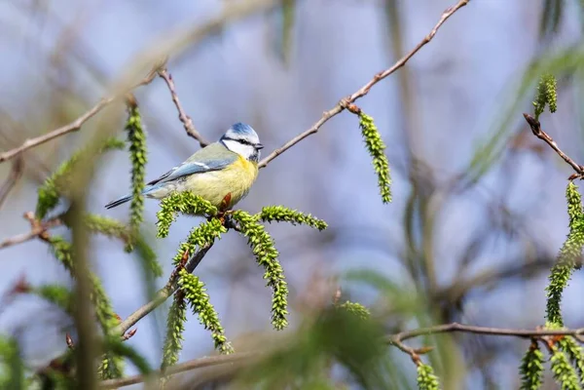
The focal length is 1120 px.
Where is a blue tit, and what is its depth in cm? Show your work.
Position in the image: (212, 170)
Opposite edges: (107, 207), (263, 146)
Span in pixels = √((263 − 107)² + (207 − 146)²) = 168 px
Real span ≈ 11.0 cm
Distance = focal length × real span / span in pixels = 1120 × 11.0 / 168 = 73.3 cm
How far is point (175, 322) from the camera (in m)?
0.464
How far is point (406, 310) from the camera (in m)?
0.372
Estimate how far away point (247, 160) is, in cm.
75.0
